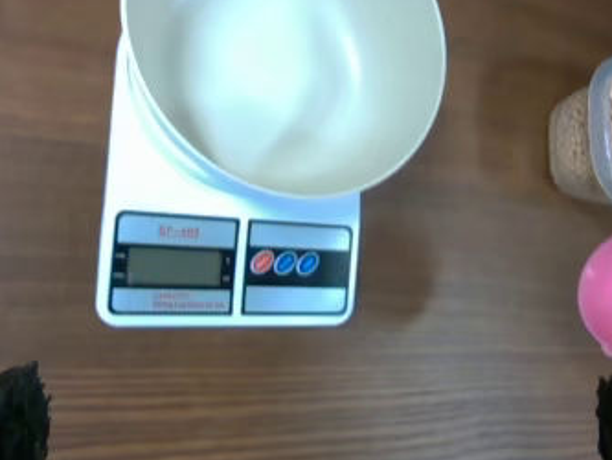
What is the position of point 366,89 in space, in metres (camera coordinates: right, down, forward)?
(0.037, -0.084, 0.352)

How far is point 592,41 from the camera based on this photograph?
503mm

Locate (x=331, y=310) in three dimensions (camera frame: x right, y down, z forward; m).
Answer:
(0.016, 0.049, 0.371)

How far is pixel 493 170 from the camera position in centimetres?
44.8

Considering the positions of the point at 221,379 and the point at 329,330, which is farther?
the point at 329,330

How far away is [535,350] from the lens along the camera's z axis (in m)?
0.450

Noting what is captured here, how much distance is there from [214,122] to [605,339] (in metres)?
0.251

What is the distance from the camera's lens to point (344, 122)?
1.152 ft

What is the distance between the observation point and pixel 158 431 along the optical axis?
344 mm

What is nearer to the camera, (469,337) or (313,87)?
(313,87)

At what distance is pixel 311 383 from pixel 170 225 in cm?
13.4

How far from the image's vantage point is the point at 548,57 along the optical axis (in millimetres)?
481

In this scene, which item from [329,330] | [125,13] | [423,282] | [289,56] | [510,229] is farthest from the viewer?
[510,229]

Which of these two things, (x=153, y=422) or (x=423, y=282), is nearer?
(x=153, y=422)

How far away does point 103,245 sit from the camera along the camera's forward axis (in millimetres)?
322

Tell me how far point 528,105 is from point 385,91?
0.610 feet

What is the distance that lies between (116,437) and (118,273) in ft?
0.295

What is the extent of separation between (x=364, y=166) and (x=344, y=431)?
17.8cm

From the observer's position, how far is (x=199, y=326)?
0.355 m

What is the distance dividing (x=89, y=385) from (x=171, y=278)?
7.1 cm

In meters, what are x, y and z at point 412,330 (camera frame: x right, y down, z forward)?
(0.073, 0.068, 0.410)

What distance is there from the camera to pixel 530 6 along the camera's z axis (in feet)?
1.566

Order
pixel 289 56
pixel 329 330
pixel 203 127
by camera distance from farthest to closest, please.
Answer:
pixel 329 330
pixel 289 56
pixel 203 127
